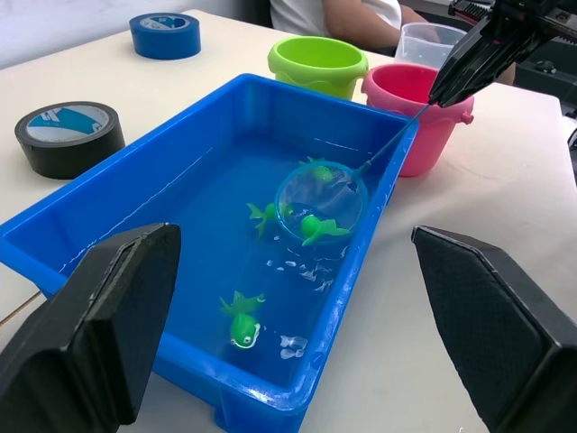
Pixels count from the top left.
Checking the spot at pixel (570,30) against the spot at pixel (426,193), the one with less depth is the spot at pixel (570,30).
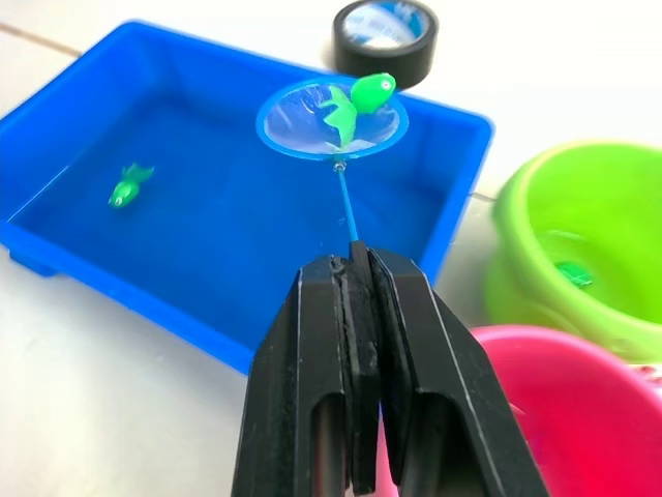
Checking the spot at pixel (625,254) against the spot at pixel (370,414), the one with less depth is the spot at pixel (370,414).
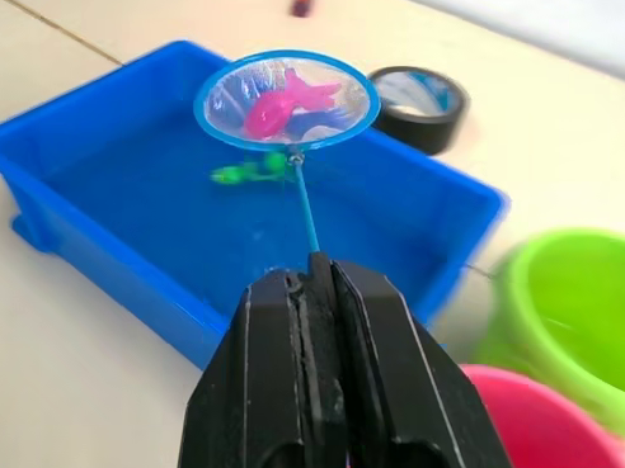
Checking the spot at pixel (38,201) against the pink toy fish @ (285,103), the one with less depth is the pink toy fish @ (285,103).
